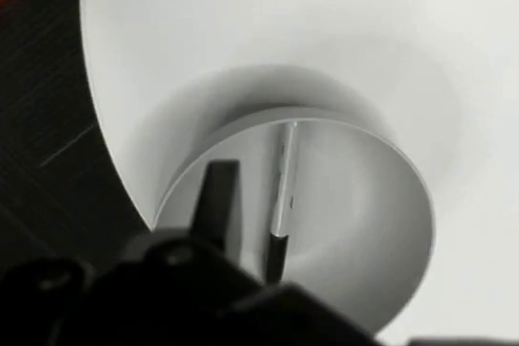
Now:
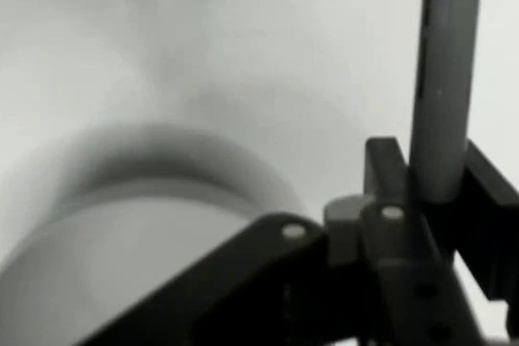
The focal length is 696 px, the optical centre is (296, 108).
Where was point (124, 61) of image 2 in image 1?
[257, 17]
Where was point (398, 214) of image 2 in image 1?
on the gripper
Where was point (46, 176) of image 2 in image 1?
[188, 112]
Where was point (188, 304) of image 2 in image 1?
on the gripper
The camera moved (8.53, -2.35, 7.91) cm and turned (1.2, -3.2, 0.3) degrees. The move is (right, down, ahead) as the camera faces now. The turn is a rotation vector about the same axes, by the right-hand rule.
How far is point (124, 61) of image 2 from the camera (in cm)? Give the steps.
Match in image 1: (257, 17)
Lens distortion: small
Corrected for the turn = (257, 17) rotated by (-1.2, 3.2, -0.3) degrees = (296, 32)
Disparity in x = 296 - 124 = 172 px
Pixels from centre = 296 - 296 = 0 px
Depth = (focal length * move right - pixels from centre * move ahead) / disparity = (696 * 8.53 - 0 * 7.91) / 172 = (5936.88 - 0) / 172 = 5936.88 / 172 = 34.5 cm
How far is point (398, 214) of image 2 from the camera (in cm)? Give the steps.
Match in image 1: it moves with the camera, so can't triangulate
Depth by eye ≈ 12.7 cm
